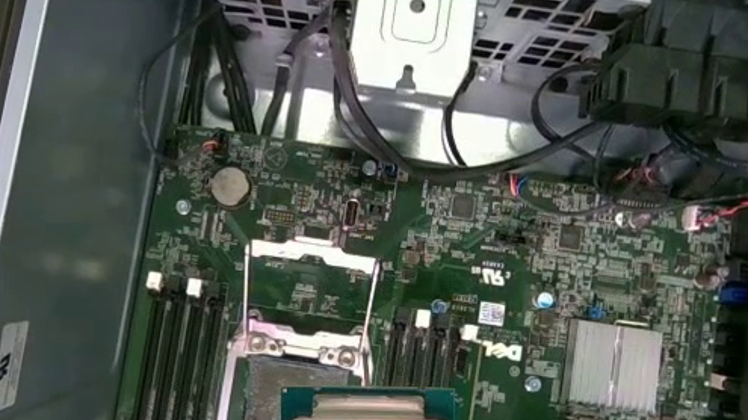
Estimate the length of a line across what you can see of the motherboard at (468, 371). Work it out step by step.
Physical size ≈ 30.0 cm
Edges: (132, 323), (706, 406)
Size in the image = sqrt((706 - 132)^2 + (406 - 323)^2) = 580 px
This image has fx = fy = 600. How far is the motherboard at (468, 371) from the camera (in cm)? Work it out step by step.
Depth = focal length * physical size / size in the image = 600 * 30.0 / 580 = 31.0 cm
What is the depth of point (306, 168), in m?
0.319
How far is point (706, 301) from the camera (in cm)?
31.1
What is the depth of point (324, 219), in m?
0.317
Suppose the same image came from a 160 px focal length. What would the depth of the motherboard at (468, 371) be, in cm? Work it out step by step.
Depth = focal length * physical size / size in the image = 160 * 30.0 / 580 = 8.3 cm
